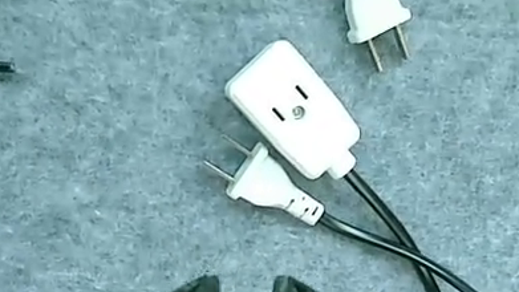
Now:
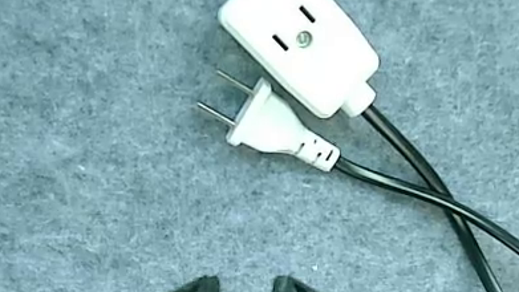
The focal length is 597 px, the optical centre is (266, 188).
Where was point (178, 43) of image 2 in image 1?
[188, 109]
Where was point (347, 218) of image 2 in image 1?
[328, 267]
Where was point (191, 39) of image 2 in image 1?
[200, 107]
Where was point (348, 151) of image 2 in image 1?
[331, 208]
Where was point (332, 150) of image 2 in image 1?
[317, 206]
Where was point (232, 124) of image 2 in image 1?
[232, 179]
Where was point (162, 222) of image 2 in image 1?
[164, 264]
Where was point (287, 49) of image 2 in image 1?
[283, 120]
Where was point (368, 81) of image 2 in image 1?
[350, 149]
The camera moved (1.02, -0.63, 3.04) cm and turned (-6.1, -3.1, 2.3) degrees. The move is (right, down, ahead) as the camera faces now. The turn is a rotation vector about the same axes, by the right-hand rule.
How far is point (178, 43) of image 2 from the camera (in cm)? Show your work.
Same point in image 1: (188, 109)
Lens distortion: small
With the camera's turn undone = (188, 109) rotated by (6.1, 3.1, -2.3) degrees = (215, 46)
Disparity in x = 215 − 178 = 37 px
Pixels from centre = 215 − 266 = -51 px
Depth = (focal length × move right − pixels from centre × move ahead) ÷ disparity = (597 × 1.02 − (-51) × 3.04) ÷ 37 = (608.94 − (-155.04)) ÷ 37 = 763.98 ÷ 37 = 20.6 cm
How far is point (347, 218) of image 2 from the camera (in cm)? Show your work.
Same point in image 1: (328, 267)
Lens distortion: small
With the camera's turn undone = (328, 267) rotated by (6.1, 3.1, -2.3) degrees = (362, 200)
Disparity in y = 200 − 218 = -18 px
Pixels from centre = 200 − 188 = 12 px
Depth = (focal length × move down − pixels from centre × move ahead) ÷ disparity = (597 × (-0.63) − 12 × 3.04) ÷ (-18) = (-376.11 − 36.48) ÷ (-18) = -412.59 ÷ (-18) = 22.9 cm
